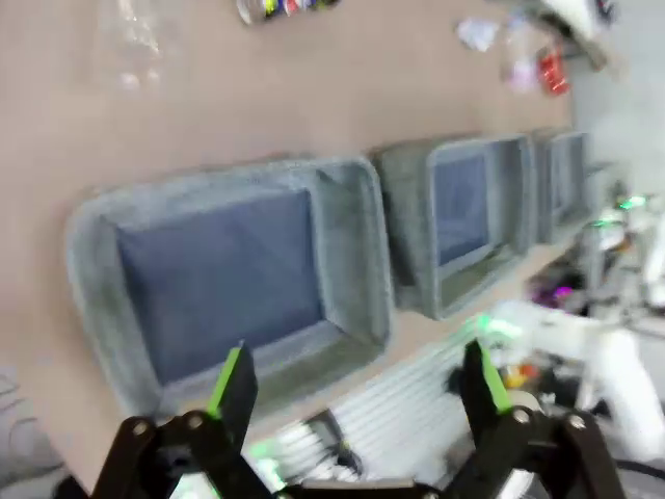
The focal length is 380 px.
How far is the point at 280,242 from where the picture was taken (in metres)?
0.396

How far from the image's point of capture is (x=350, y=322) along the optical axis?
1.479 ft

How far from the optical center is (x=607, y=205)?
5.539ft

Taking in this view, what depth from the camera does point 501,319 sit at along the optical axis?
0.918 metres

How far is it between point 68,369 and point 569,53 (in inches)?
133.32

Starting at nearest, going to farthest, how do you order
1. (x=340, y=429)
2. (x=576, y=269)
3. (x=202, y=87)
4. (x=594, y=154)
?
1. (x=202, y=87)
2. (x=340, y=429)
3. (x=576, y=269)
4. (x=594, y=154)

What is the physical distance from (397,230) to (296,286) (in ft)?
0.444

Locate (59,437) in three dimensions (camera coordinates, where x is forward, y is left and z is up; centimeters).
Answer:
(28.0, 28.4, -18.8)

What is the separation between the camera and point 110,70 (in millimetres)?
268

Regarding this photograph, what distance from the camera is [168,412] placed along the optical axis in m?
0.338

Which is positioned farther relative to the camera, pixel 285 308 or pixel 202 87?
pixel 285 308

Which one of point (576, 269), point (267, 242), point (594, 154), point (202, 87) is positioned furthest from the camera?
point (594, 154)

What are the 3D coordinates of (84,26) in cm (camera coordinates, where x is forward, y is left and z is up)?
(24.1, 22.7, 20.7)

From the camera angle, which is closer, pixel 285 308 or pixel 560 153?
pixel 285 308

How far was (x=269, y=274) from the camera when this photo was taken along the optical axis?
395 millimetres

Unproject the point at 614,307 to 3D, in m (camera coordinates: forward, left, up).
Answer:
(1.953, -1.801, -0.338)

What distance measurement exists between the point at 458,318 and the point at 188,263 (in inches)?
18.27

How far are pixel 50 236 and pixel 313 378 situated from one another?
29.4 centimetres

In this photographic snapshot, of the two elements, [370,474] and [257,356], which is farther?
[370,474]

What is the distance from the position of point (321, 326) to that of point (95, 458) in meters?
0.310

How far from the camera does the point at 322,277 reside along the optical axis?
43.3 cm

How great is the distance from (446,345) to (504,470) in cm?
84.1

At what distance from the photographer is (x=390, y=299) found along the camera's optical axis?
0.398 metres
